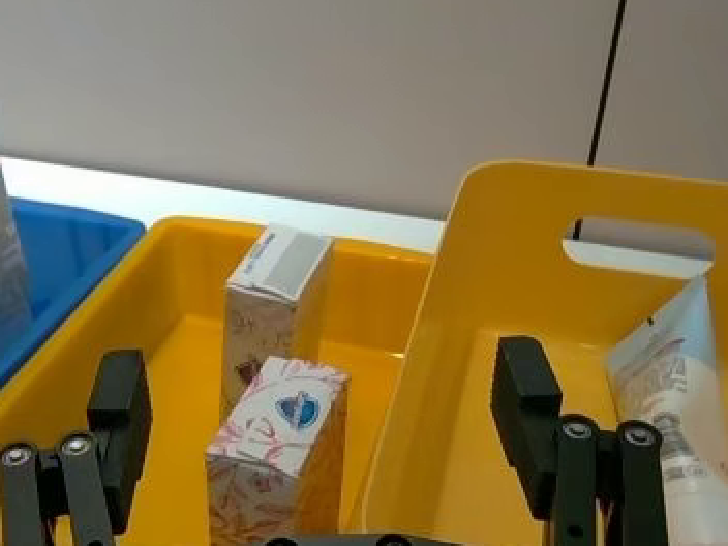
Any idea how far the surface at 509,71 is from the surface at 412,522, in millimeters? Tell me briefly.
Around 313mm.

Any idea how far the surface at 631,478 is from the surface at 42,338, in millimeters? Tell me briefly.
Around 319mm.

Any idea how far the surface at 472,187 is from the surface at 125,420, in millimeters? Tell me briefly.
Around 323mm.

